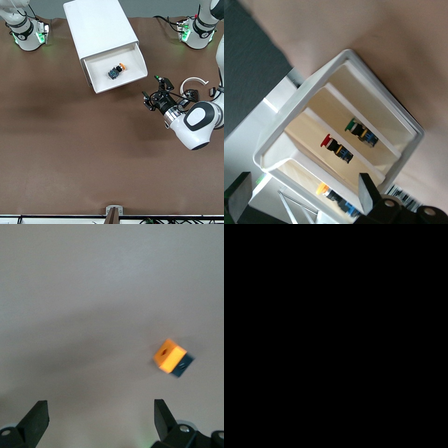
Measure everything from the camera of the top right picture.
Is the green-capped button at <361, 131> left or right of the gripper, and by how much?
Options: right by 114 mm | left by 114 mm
right by 114 mm
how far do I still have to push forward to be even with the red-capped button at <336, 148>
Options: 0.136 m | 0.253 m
0.253 m
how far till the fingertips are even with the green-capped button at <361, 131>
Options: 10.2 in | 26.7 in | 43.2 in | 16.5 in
10.2 in
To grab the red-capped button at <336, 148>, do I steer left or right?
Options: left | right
right
